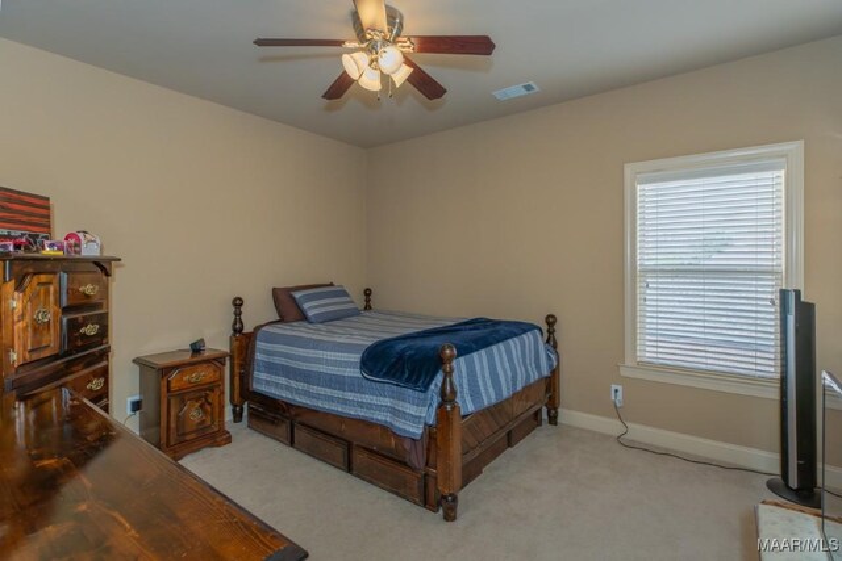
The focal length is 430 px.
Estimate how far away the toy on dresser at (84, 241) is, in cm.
230.5
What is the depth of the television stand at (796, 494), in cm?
228.3
